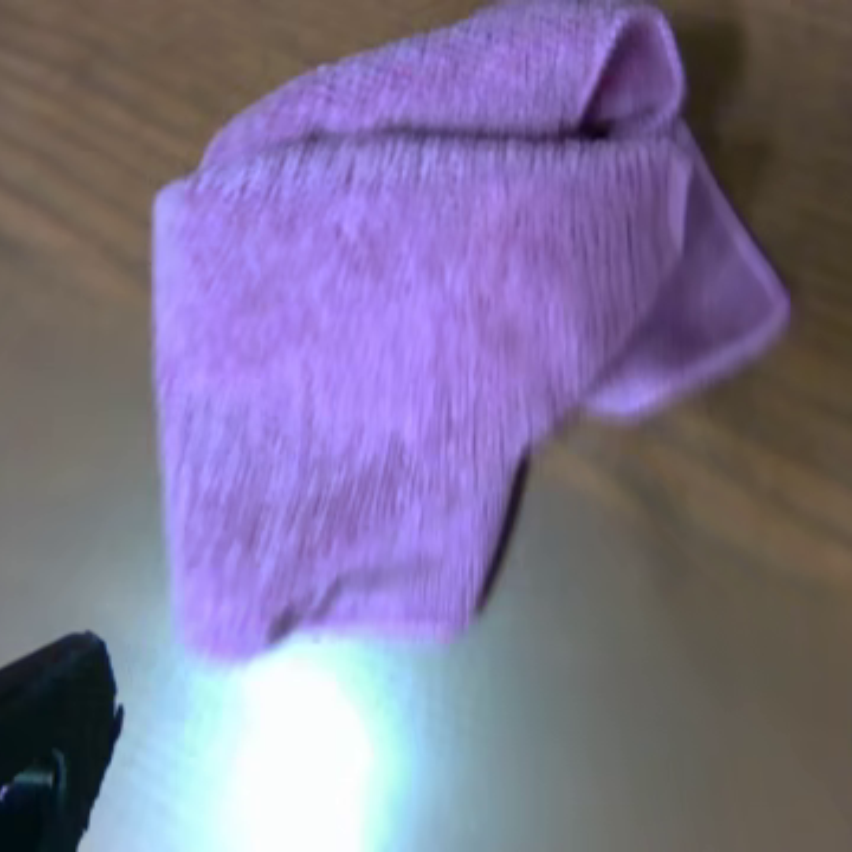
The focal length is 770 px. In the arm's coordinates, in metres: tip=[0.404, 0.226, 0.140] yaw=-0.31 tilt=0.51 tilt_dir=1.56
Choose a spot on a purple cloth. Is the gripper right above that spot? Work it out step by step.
Purple cloth: pixel (379, 391)
Going straight down, the gripper lands at: (559, 558)
Error right in the picture ≈ -0.051 m
Error up in the picture ≈ 0.051 m
Picture right, in the arm's axes = (cos(yaw), sin(yaw)) = (cos(-0.31), sin(-0.31)) = (0.952, -0.305)
Picture up, in the arm's axes = (-sin(yaw), cos(yaw)) = (0.305, 0.952)
Move = error right × picture right + error up × picture up = -0.051 × (0.952, -0.305) + 0.051 × (0.305, 0.952) = (-0.033, 0.064) m
Goal = tip + move = (0.404, 0.226) + (-0.033, 0.064) = (0.371, 0.290) m
Length of the move = √((-0.033)² + 0.064²) = 0.072 m
Lined up (within 0.02 m)? 0.072 ≥ 0.02, so no
